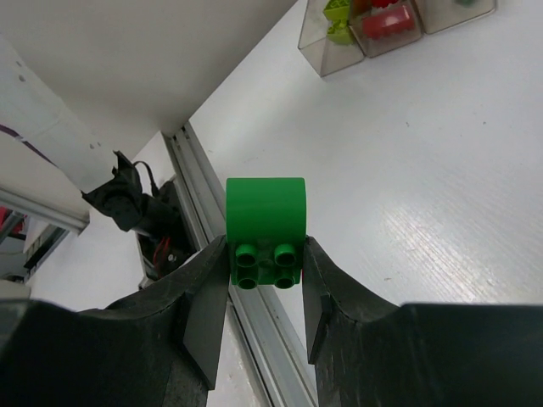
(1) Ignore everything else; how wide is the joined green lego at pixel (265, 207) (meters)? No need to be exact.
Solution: about 0.03 meters
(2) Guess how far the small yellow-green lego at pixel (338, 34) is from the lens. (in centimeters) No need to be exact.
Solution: about 43 centimeters
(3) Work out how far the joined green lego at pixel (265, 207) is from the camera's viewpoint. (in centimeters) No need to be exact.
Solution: about 13 centimeters
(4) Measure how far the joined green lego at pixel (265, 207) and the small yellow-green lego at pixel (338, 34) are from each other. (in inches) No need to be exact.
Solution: about 15 inches
